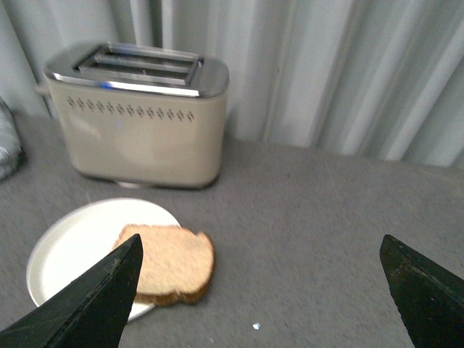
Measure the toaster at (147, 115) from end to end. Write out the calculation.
True size ~ 23.5 cm
Edges: (56, 107), (224, 123)
Size in the image = sqrt((224 - 56)**2 + (123 - 107)**2) = 169 px
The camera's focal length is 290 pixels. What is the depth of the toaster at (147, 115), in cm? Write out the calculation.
Depth = focal length * true size / size in the image = 290 * 23.5 / 169 = 40.3 cm
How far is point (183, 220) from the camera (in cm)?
44.4
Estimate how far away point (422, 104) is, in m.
0.567
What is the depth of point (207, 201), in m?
0.479
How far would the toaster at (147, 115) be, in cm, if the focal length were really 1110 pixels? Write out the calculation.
Depth = focal length * true size / size in the image = 1110 * 23.5 / 169 = 154.3 cm
